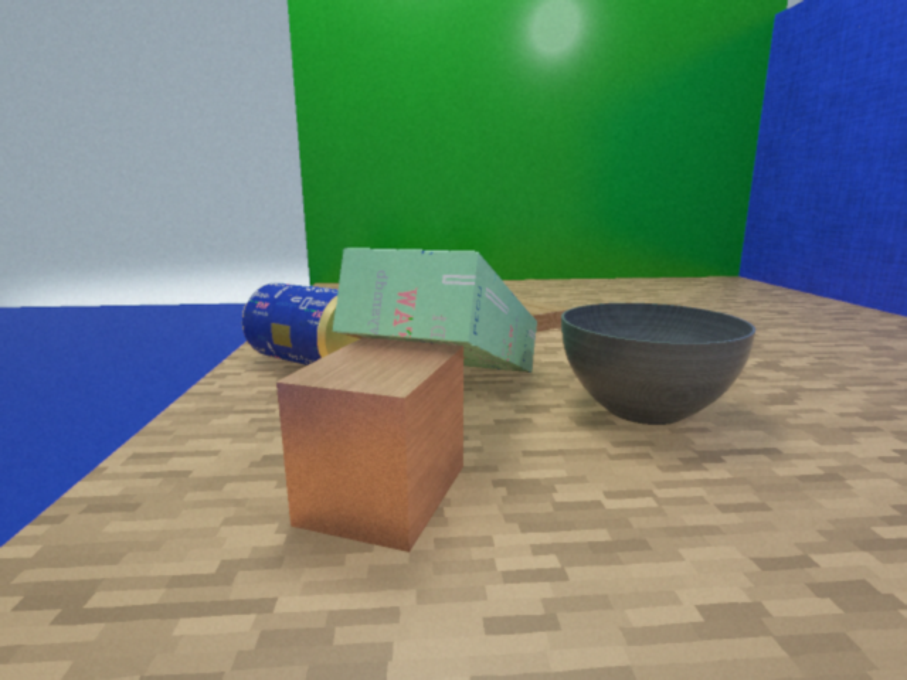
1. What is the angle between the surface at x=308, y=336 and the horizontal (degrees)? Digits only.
85
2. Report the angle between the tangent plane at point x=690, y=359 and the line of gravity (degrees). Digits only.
5
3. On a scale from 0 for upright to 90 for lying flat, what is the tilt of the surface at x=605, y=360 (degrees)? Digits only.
10
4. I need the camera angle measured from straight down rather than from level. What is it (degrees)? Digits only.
75
